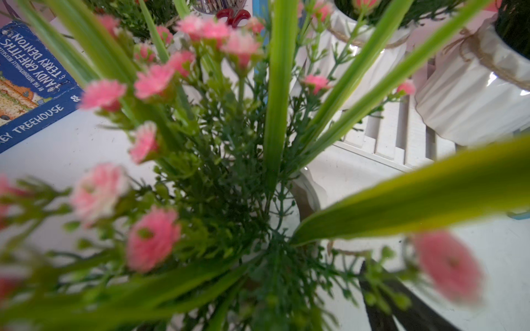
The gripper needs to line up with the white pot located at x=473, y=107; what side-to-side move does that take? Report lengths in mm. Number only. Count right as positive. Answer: +195
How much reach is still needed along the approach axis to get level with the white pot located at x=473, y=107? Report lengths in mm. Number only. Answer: 114
